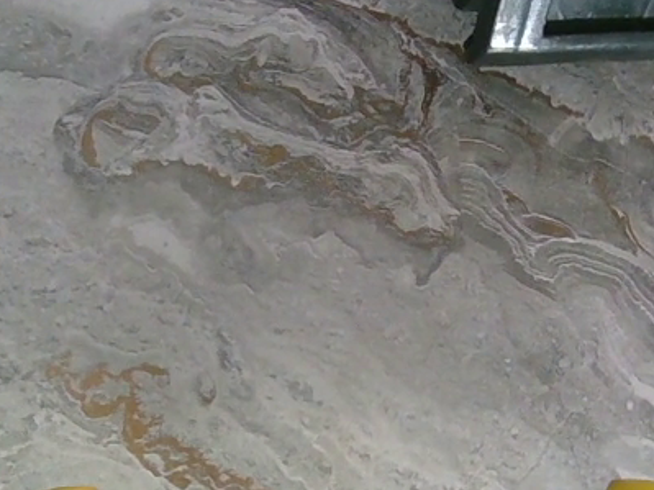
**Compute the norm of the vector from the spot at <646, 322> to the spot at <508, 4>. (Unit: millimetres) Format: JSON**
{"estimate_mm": 103}

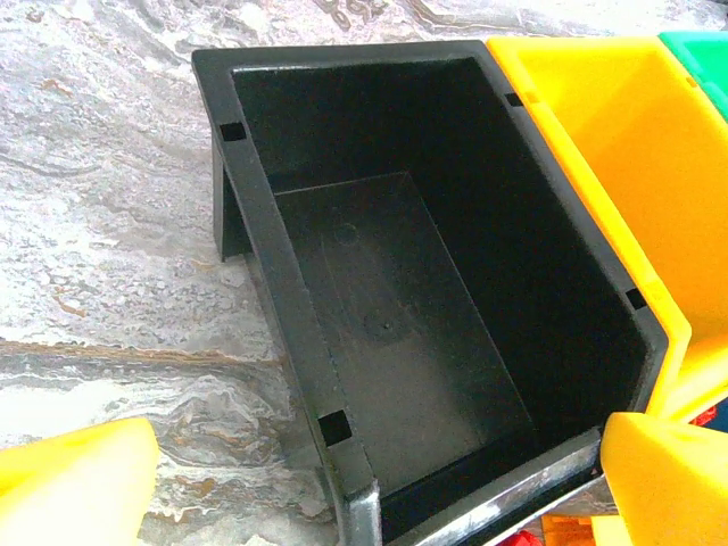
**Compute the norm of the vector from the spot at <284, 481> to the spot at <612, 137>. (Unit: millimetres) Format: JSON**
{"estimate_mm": 250}

